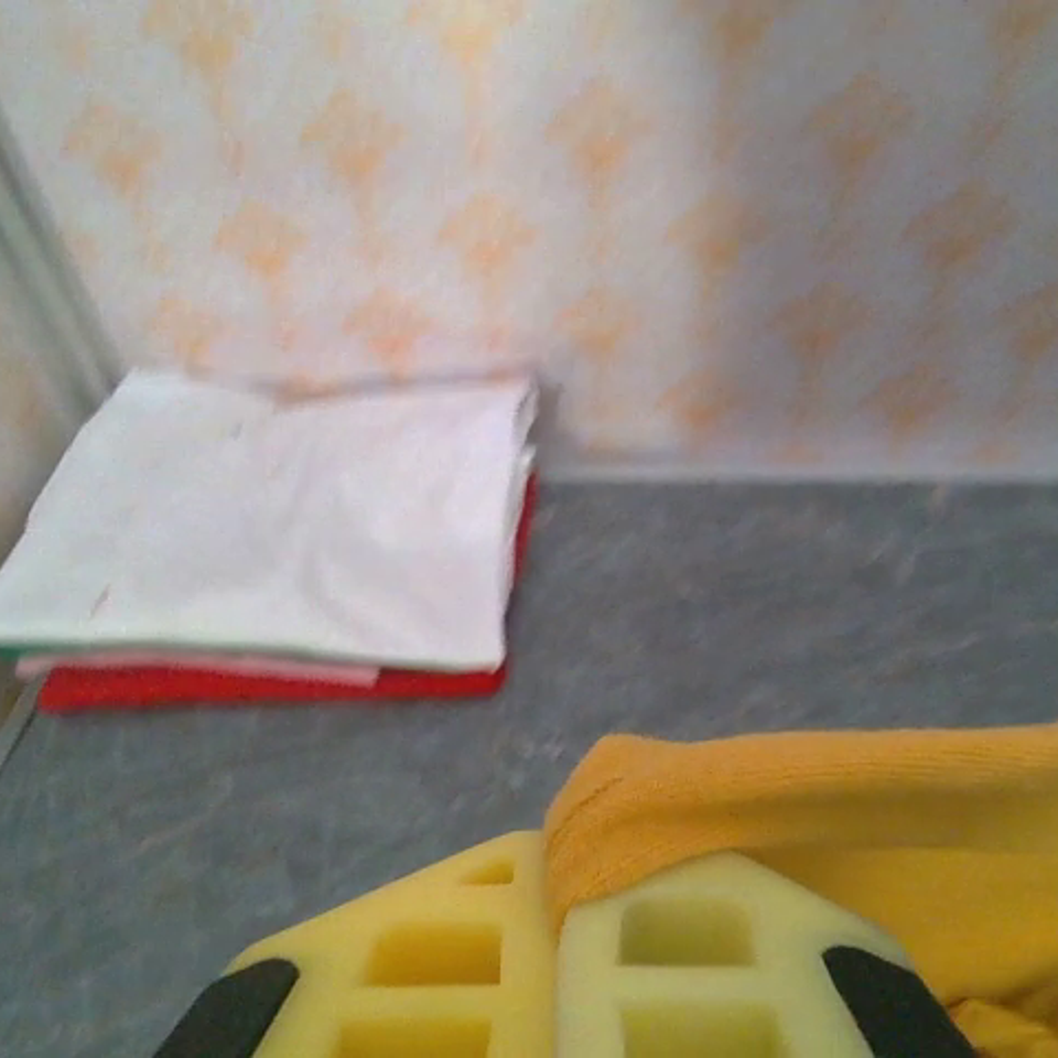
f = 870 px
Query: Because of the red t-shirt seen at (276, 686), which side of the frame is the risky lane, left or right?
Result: Left.
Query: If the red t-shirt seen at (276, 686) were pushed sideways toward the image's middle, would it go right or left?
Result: Right.
